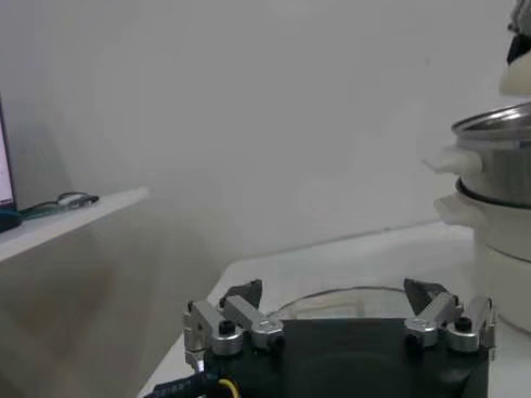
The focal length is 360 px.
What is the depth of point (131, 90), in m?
0.739
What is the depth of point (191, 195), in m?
0.782
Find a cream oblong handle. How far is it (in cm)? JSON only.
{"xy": [460, 213], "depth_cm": 39.5}
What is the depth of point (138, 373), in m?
0.909
